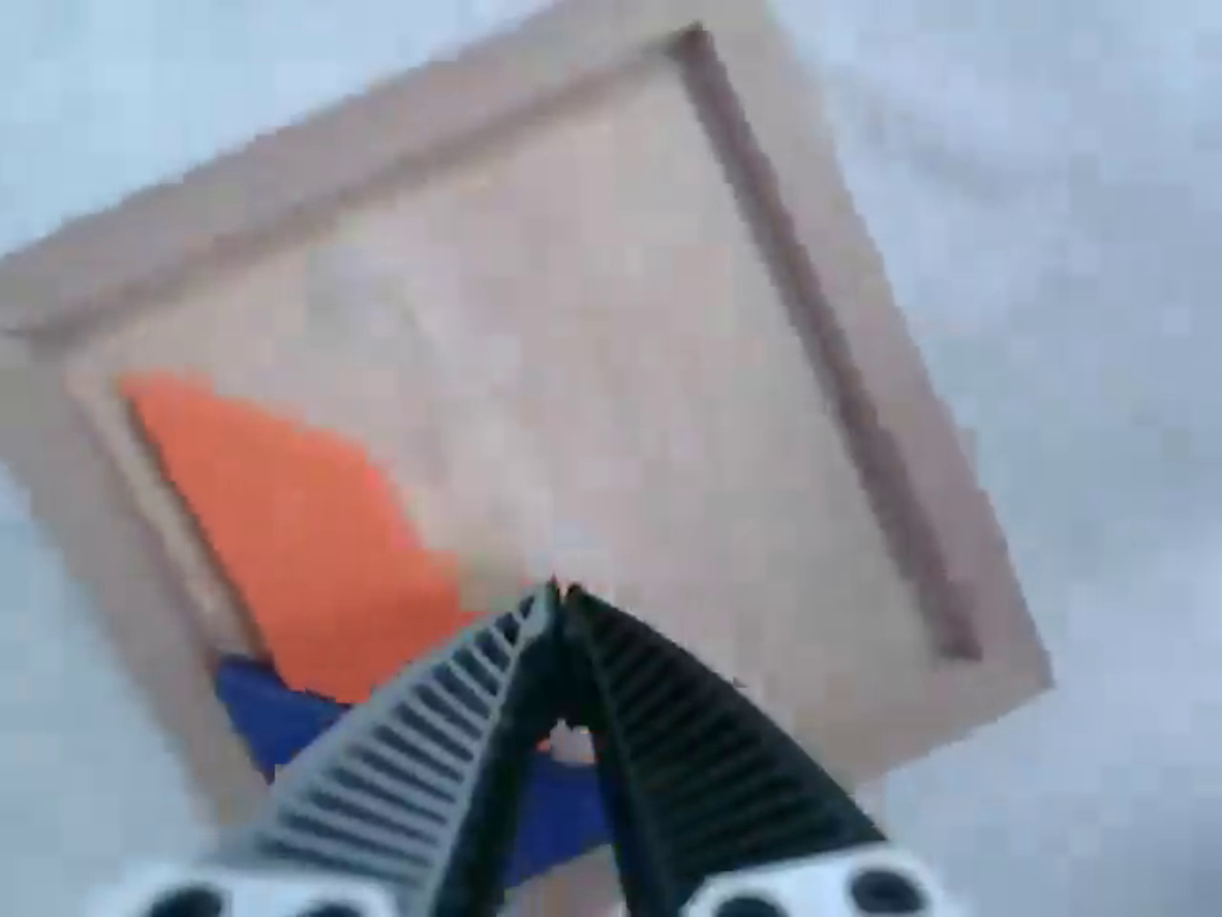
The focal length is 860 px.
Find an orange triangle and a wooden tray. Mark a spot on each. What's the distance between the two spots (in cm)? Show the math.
Orange triangle: at (350, 600), depth ≈ 13.0 cm
Wooden tray: at (566, 268), depth ≈ 13.1 cm
Difference in the image plane ≈ 6.0 cm
Depth difference = 13.1 − 13.0 = 0.1 cm
Total distance = √(difference in the image plane² + depth difference²) = √(6.0² + 0.1²) = 6.0 cm
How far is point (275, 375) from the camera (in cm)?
12.8
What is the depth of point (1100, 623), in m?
0.143
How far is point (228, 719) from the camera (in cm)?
12.5
